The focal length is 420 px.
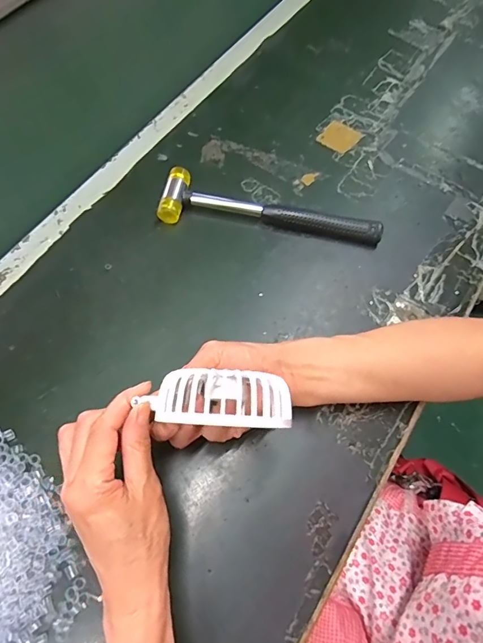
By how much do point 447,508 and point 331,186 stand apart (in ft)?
1.151

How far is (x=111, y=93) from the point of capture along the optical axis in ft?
2.647

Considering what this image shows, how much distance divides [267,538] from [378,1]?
2.426ft

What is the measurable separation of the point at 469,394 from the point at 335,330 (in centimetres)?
13.0

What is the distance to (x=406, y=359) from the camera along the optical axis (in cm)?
35.5

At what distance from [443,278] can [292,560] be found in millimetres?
315

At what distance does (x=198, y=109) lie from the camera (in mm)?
536

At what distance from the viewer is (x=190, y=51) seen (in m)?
0.765

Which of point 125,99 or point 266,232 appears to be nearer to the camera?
point 266,232

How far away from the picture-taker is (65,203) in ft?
1.586

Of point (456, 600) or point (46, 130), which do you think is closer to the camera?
point (456, 600)

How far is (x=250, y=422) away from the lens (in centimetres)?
24.5

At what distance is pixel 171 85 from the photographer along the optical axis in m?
0.802

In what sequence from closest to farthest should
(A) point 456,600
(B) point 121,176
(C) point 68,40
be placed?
(A) point 456,600 → (B) point 121,176 → (C) point 68,40

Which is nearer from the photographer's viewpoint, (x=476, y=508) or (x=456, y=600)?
(x=456, y=600)

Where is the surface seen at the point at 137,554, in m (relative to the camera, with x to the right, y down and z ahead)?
(-0.063, 0.143, 0.258)

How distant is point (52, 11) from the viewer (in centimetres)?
72.1

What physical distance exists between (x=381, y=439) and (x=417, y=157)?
1.138 ft

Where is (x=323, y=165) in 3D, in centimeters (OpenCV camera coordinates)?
(9.9, -18.8, 50.9)

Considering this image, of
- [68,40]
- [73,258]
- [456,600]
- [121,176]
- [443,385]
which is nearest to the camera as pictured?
[456,600]

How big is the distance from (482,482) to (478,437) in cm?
11.0

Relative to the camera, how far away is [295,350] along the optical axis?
14.01 inches

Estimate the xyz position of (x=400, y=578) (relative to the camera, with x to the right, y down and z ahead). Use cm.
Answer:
(14.1, 22.8, 37.4)
